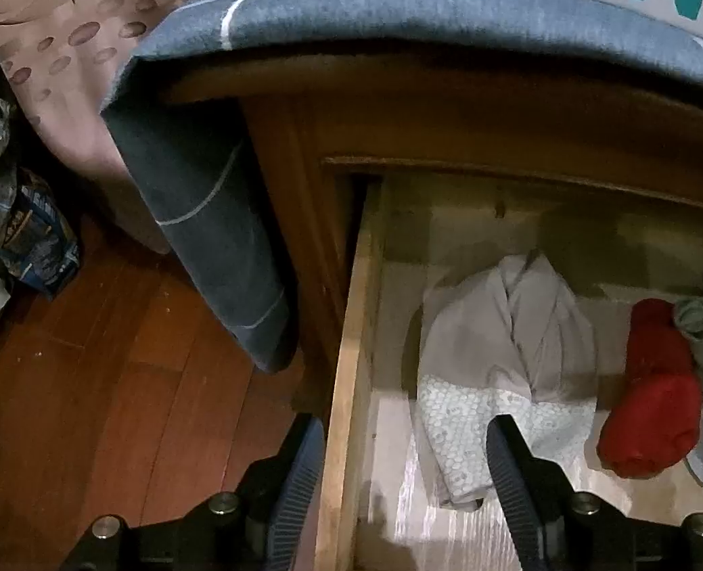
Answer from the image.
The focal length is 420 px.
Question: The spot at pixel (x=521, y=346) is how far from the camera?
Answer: Approx. 23.9 cm.

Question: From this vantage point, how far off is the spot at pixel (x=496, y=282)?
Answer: Approx. 25.6 cm.

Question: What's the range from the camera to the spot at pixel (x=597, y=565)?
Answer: Approx. 5.0 cm.

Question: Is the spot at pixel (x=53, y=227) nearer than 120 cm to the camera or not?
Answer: Yes.

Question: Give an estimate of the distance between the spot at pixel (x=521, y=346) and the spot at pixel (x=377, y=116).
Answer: Approx. 16.2 cm.

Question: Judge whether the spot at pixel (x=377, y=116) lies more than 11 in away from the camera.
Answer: No.

